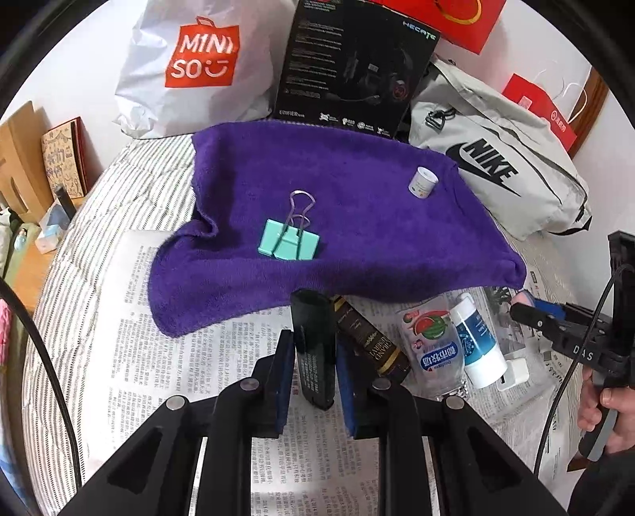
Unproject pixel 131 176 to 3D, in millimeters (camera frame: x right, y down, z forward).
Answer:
(-219, -119, 212)

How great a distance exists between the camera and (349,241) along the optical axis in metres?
0.211

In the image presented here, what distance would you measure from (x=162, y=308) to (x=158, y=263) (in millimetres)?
29

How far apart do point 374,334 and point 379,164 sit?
0.236 metres

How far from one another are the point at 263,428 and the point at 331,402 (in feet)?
0.261

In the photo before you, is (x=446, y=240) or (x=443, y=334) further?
(x=446, y=240)

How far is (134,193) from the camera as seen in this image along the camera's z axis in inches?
7.88

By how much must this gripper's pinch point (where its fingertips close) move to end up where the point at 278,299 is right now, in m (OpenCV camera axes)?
(-0.024, -0.018, 0.034)

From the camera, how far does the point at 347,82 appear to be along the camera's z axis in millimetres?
275

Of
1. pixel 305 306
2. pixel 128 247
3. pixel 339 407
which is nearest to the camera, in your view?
pixel 305 306

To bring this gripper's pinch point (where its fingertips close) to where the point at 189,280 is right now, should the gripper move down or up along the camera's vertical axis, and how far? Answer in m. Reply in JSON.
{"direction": "up", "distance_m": 0.032}

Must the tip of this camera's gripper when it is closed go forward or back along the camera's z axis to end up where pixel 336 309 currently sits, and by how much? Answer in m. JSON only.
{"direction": "forward", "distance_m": 0.039}

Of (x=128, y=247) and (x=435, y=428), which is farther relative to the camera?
(x=128, y=247)

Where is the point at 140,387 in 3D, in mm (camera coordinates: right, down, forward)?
(-113, 73, 116)

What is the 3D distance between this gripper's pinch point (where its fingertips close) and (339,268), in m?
0.051

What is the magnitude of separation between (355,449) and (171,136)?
0.411 m

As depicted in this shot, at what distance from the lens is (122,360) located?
12.1cm

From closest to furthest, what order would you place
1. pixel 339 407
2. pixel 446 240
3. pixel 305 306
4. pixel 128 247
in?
pixel 305 306, pixel 339 407, pixel 128 247, pixel 446 240

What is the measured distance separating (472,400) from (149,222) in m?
0.330

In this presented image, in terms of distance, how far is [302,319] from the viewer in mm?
113

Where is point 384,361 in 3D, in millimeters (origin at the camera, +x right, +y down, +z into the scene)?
(49, 59, 157)

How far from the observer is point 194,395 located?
0.125 metres

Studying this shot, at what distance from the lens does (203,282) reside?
13.5 cm

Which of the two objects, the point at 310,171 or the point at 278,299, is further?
the point at 310,171

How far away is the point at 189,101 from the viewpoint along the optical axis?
0.214 m

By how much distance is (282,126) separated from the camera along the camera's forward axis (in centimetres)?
24.9

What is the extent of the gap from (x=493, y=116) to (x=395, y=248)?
0.330 meters
